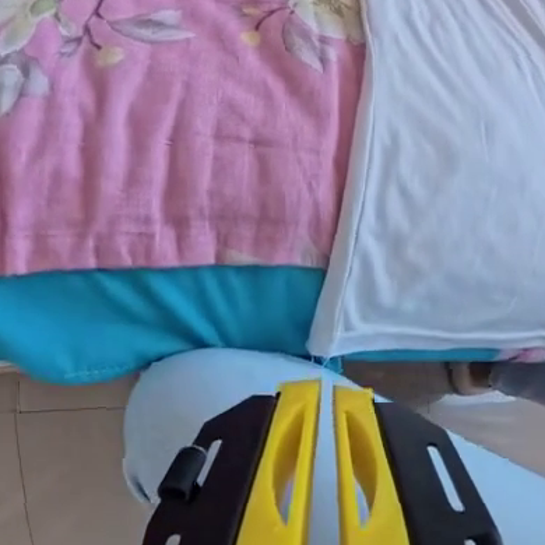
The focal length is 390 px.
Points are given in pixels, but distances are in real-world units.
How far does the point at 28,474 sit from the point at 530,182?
77.2 centimetres

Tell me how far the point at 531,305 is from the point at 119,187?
302mm

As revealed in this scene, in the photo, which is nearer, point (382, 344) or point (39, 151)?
point (39, 151)

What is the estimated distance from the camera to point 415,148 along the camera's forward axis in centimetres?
24.7

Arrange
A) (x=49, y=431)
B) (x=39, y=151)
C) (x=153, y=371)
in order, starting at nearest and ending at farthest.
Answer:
(x=39, y=151) < (x=153, y=371) < (x=49, y=431)

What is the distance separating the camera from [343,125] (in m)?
0.236

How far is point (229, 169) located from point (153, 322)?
0.092 m

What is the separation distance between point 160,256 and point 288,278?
0.073 metres

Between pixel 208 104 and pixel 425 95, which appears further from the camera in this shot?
pixel 425 95

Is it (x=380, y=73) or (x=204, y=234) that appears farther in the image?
(x=380, y=73)

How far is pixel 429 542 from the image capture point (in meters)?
0.057

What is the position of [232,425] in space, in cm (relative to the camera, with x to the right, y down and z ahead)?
(-1.1, 3.8, 9.5)

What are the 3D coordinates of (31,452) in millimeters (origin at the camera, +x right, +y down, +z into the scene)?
(-412, 262, 544)

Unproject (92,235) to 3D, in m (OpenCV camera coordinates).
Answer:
(-0.089, -0.022, 0.192)

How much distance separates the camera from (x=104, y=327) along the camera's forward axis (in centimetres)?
21.1

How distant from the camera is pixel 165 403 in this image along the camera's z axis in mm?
204

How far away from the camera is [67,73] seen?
0.194m

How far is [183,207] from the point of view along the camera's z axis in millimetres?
204

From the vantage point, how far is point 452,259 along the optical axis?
247mm

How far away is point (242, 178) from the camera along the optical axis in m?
0.212

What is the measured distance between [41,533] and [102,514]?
12.0 centimetres

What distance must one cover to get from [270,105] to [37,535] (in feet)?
2.321

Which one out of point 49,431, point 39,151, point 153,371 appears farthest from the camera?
point 49,431
